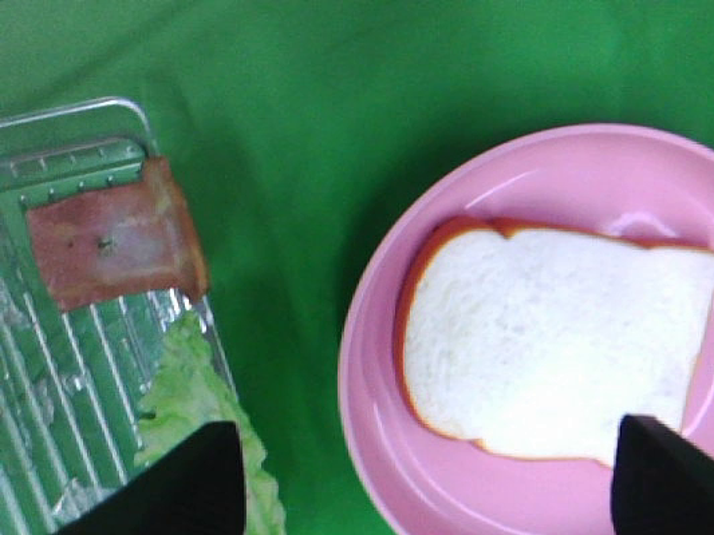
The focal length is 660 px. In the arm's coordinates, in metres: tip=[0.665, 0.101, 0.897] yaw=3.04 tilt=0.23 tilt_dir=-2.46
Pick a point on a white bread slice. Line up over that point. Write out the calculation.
White bread slice: at (540, 333)
Spot straight below the gripper: (361, 305)
Gap right in the picture ≈ 0.074 m
Gap up in the picture ≈ -0.015 m
Picture right, in the arm's axes = (cos(yaw), sin(yaw)) = (cos(3.04), sin(3.04)) = (-0.995, 0.101)
Picture up, in the arm's axes = (-sin(yaw), cos(yaw)) = (-0.101, -0.995)
Move = gap right × picture right + gap up × picture up = 0.074 × (-0.995, 0.101) + (-0.015) × (-0.101, -0.995) = (-0.072, 0.022) m
Target = tip + move = (0.665, 0.101) + (-0.072, 0.022) = (0.593, 0.123) m
Length of the move = √((-0.072)² + 0.022²) = 0.075 m
Already lined up (within 0.02 m)? 0.075 ≥ 0.02, so no
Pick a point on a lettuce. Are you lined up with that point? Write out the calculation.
Lettuce: at (189, 395)
Spot straight below the gripper: (361, 305)
Gap right in the picture ≈ -0.066 m
Gap up in the picture ≈ -0.040 m
Picture right, in the arm's axes = (cos(yaw), sin(yaw)) = (cos(3.04), sin(3.04)) = (-0.995, 0.101)
Picture up, in the arm's axes = (-sin(yaw), cos(yaw)) = (-0.101, -0.995)
Move = gap right × picture right + gap up × picture up = -0.066 × (-0.995, 0.101) + (-0.040) × (-0.101, -0.995) = (0.070, 0.033) m
Target = tip + move = (0.665, 0.101) + (0.070, 0.033) = (0.735, 0.134) m
Length of the move = √(0.070² + 0.033²) = 0.077 m
Lined up (within 0.02 m)? 0.077 ≥ 0.02, so no
